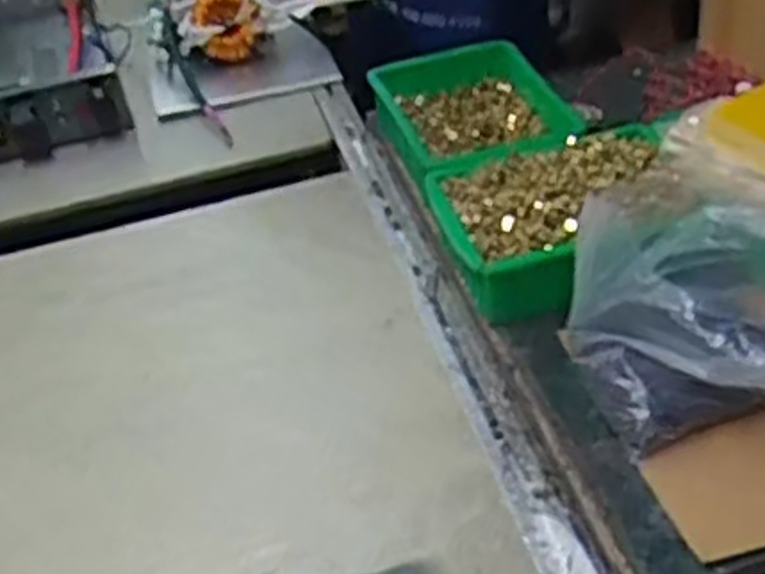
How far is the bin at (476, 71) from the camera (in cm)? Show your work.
Endpoints: (383, 132), (543, 77)
Real span ≈ 19.3 cm
Span in pixels = sqrt((543 - 383)^2 + (132 - 77)^2) = 169 px
Focal length ≈ 1020 px
Distance from the camera = focal length * real span / span in pixels = 1020 * 19.3 / 169 = 116.5 cm
